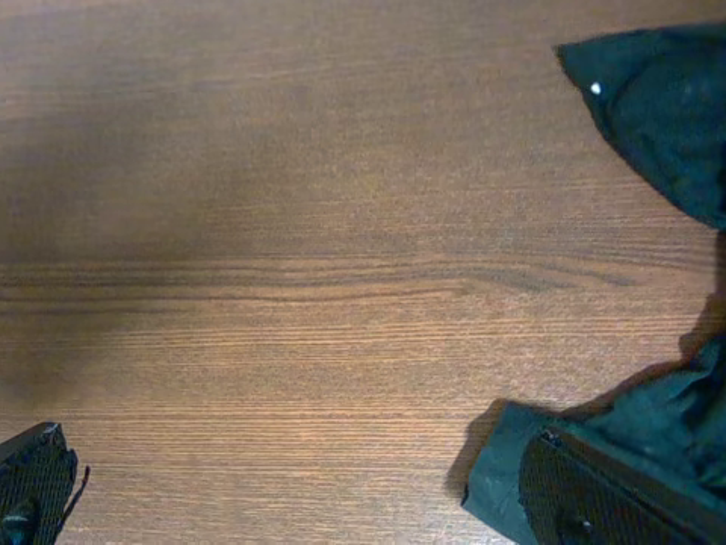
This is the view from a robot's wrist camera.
The gap from the gripper tips to the navy cloth @ x=708, y=121 is around 14.4 in.
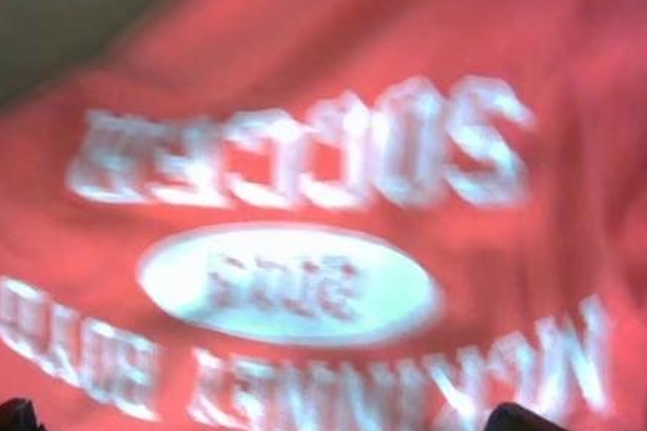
The gap from the gripper tips to the red T-shirt @ x=280, y=208 is around 6.3 in.
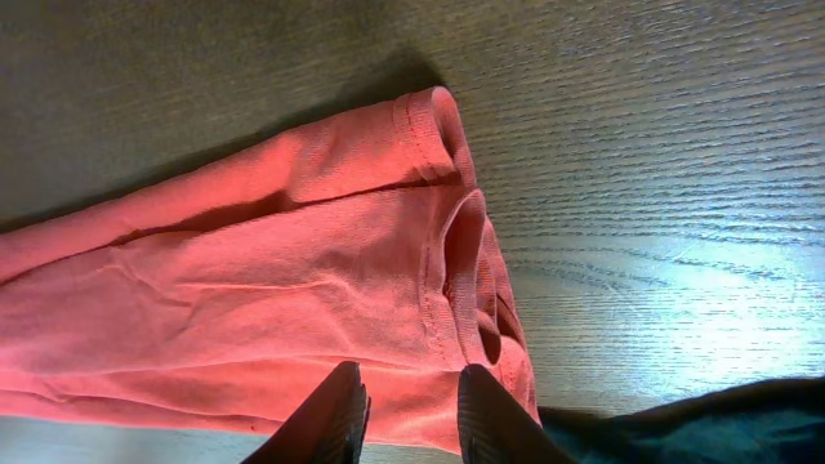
The gap from the gripper tips to the dark garment @ x=698, y=432 is around 6.0 in.
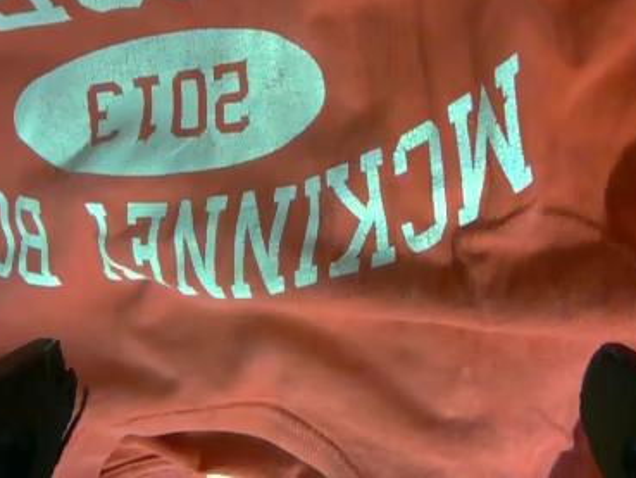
The gap from the gripper tips to the oval logo @ x=166, y=100 is around 6.4 in.
